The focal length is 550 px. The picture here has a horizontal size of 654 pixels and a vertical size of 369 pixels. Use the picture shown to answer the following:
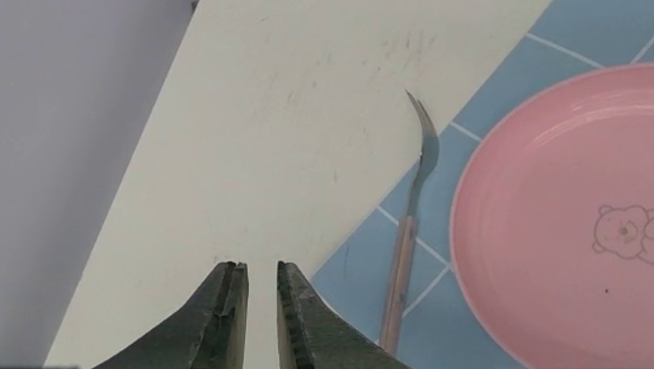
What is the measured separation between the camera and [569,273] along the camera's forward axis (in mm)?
358

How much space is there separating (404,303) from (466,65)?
0.191 m

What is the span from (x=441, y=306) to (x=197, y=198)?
0.849 ft

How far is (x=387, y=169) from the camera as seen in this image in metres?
0.447

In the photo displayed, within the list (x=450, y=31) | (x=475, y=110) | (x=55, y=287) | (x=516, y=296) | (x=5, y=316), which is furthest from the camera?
(x=55, y=287)

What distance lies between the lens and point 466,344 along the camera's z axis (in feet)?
1.227

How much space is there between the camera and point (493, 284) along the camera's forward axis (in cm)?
37.1

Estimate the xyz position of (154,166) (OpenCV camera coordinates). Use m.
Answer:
(-0.185, -0.019, 0.574)

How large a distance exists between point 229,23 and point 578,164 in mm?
380

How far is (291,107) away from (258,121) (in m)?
0.037

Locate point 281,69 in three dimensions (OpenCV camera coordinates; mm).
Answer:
(-46, -111, 536)

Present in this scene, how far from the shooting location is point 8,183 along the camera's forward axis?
20.95 inches

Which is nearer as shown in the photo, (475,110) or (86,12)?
(475,110)

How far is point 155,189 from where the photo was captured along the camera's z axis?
1.844 ft

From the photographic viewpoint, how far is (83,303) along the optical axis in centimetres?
55.8

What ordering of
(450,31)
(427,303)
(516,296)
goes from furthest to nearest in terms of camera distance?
(450,31), (427,303), (516,296)

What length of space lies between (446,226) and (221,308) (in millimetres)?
323

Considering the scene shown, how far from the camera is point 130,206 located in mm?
572

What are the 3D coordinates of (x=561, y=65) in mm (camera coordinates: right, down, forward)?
(164, -84, 412)

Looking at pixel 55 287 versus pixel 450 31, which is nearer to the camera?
pixel 450 31

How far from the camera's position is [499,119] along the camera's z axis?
420mm

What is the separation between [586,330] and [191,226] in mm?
340
